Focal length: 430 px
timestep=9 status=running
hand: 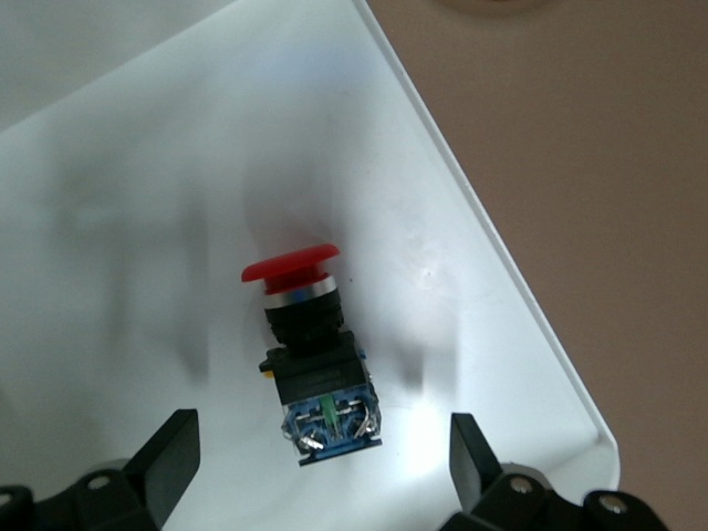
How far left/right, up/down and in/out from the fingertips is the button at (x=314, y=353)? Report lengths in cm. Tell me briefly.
Looks like 0.5 cm left, 2.8 cm up and 0.2 cm back.
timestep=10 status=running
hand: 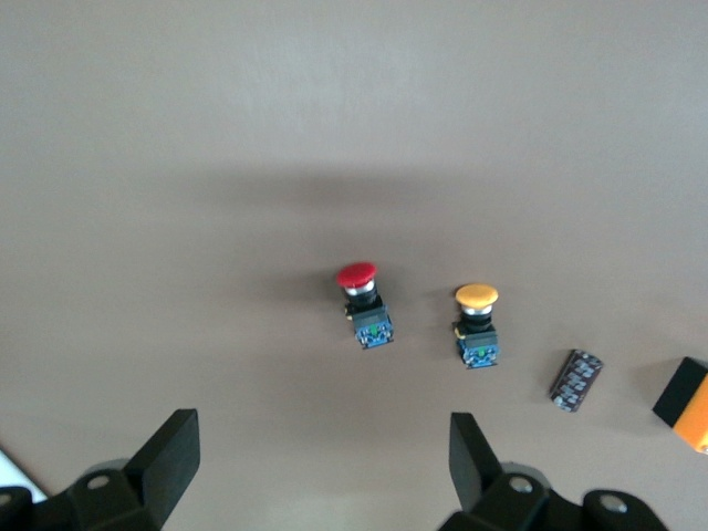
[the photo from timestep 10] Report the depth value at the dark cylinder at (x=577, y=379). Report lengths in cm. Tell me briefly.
Approximately 44.4 cm.
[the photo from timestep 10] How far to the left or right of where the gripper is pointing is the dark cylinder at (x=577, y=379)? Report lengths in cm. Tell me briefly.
Just about 24.3 cm right.
